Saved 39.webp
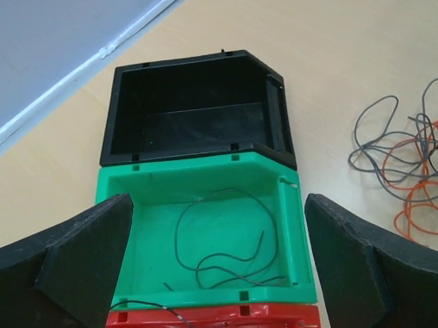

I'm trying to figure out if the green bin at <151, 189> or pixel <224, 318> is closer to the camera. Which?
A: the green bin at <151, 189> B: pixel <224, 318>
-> B
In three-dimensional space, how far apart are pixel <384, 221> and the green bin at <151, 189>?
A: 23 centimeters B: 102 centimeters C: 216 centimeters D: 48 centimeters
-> A
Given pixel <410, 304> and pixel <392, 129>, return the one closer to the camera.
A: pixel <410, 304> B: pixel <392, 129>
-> A
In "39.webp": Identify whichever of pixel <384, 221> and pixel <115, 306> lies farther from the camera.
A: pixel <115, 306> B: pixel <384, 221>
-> B
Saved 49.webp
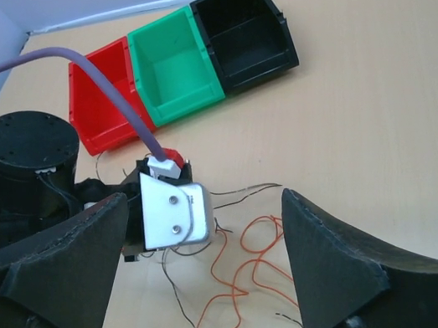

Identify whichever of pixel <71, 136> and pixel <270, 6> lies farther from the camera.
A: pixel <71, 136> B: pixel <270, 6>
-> B
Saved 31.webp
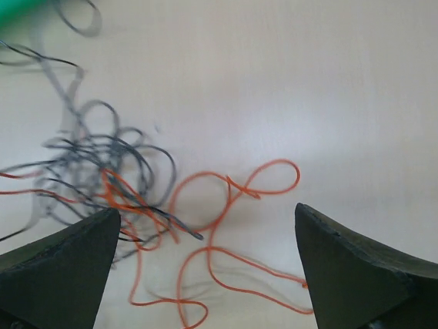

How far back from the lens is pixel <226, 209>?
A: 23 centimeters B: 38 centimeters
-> A
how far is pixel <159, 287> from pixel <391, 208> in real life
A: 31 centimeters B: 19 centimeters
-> B
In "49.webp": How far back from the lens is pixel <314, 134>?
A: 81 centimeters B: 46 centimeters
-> B
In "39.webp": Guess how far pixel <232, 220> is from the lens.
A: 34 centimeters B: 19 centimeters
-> A
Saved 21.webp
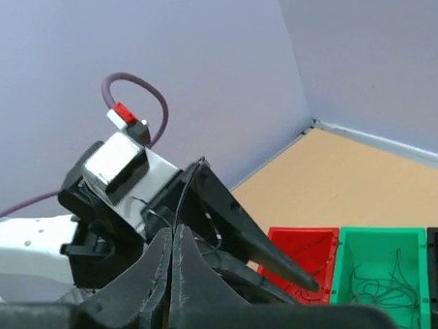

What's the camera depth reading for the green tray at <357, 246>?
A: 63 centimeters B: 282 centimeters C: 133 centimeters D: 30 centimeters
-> A
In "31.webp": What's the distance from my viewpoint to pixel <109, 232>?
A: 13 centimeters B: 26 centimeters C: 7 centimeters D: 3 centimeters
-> A
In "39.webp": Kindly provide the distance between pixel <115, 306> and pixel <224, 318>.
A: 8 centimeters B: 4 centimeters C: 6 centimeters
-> A
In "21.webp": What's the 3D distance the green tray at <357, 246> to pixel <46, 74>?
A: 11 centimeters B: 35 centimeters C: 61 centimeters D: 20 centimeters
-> C
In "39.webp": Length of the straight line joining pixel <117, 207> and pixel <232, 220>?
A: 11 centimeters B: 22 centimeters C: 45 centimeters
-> B
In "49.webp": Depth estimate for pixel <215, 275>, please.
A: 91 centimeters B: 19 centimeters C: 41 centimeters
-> C
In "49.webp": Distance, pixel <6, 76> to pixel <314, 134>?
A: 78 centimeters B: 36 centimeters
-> A
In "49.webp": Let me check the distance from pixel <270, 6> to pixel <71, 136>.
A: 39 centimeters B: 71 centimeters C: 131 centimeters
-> A
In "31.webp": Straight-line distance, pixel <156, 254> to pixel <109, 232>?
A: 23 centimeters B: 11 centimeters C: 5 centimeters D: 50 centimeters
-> B
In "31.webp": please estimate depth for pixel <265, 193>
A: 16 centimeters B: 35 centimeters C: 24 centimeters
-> C
